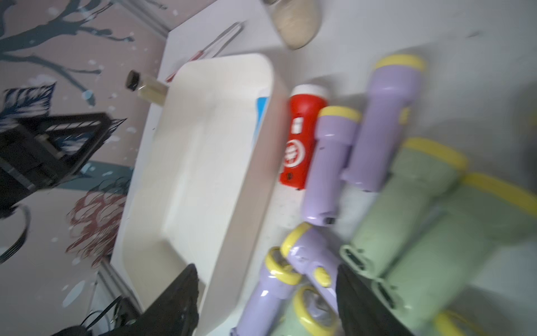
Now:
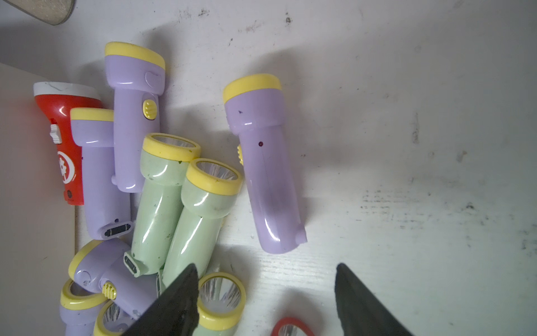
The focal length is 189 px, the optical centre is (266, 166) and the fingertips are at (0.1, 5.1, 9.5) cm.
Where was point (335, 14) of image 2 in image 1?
out of view
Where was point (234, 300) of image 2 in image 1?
out of view
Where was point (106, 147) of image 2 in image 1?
[345, 144]
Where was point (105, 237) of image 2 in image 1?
[322, 224]
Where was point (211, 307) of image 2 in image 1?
out of view
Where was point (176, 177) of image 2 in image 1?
[445, 185]
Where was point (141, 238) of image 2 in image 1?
[377, 238]
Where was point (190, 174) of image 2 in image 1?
[484, 186]
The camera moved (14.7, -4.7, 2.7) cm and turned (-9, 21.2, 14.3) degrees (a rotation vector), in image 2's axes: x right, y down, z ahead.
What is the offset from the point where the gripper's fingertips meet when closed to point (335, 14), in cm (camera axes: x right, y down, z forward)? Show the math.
In image 1: out of view, so can't triangulate
Depth ~ 14.9 cm
Right of the camera ~ 5.5 cm
Down from the camera ~ -11.2 cm
From the fingertips = (right, down, depth) - fingertips = (5.5, -11.2, 14.9) - (0.1, 5.1, 9.5) = (5.4, -16.3, 5.4) cm
Between the fingers? no
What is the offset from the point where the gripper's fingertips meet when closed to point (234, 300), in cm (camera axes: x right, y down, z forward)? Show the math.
In image 1: out of view, so can't triangulate
Depth ~ 15.9 cm
Right of the camera ~ -2.7 cm
Down from the camera ~ 10.6 cm
From the fingertips = (right, down, depth) - fingertips = (-2.7, 10.6, 15.9) - (0.1, 5.1, 9.5) = (-2.8, 5.5, 6.4) cm
Between the fingers? no
